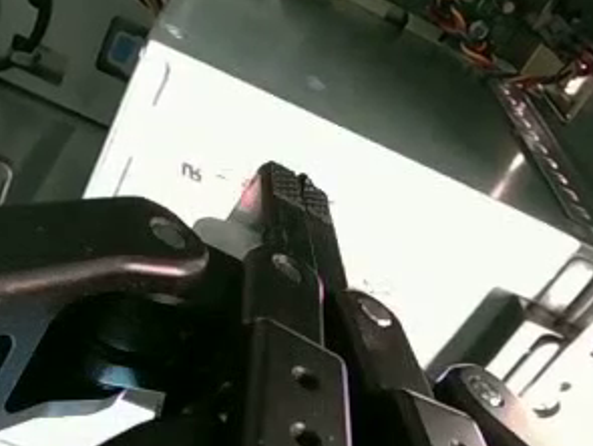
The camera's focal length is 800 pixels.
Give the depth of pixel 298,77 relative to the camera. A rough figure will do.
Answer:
It's roughly 22 centimetres from the lens.
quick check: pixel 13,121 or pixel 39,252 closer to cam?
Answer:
pixel 39,252
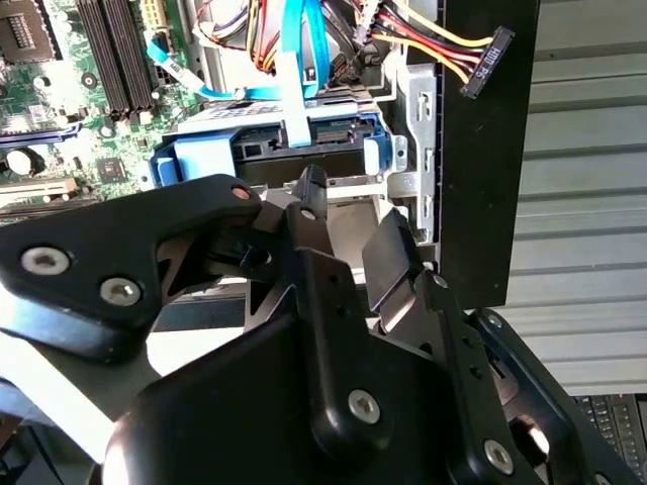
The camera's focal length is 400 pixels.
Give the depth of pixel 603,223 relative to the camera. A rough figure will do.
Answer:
It's roughly 37 centimetres from the lens.
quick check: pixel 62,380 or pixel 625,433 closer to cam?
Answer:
pixel 62,380
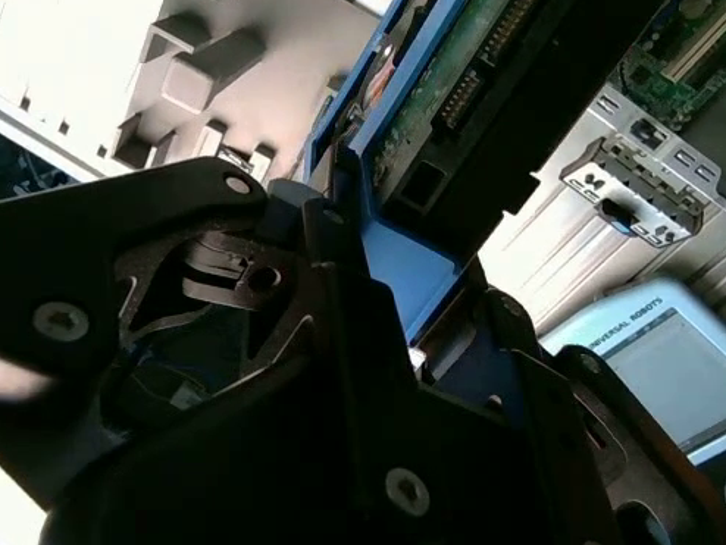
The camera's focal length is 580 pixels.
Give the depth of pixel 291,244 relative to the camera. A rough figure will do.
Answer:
It's roughly 12 centimetres from the lens.
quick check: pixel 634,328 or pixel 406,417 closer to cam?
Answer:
pixel 406,417
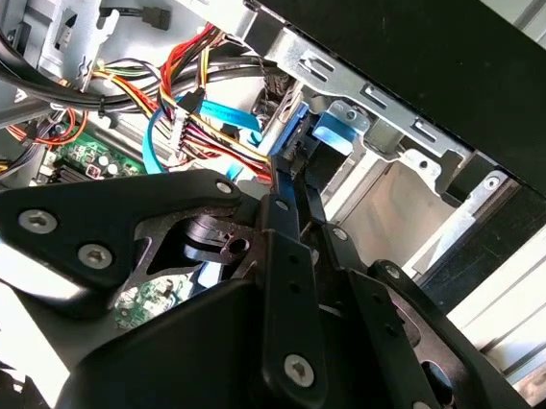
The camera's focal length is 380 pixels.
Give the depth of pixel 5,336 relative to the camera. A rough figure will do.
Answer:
It's roughly 7 centimetres from the lens.
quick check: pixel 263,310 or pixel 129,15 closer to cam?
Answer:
pixel 263,310
